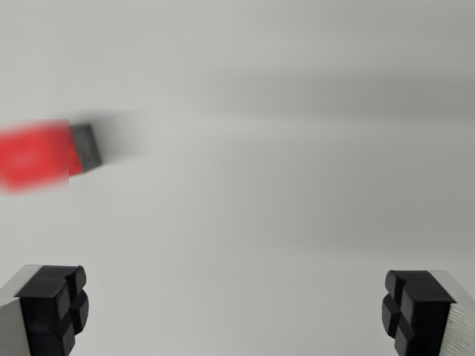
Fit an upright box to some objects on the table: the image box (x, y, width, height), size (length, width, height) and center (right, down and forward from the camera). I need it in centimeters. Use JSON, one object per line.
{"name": "red and black object", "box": [69, 124, 33, 52], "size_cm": [5.1, 1.0, 7.0], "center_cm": [-17.1, -3.4, 42.5]}

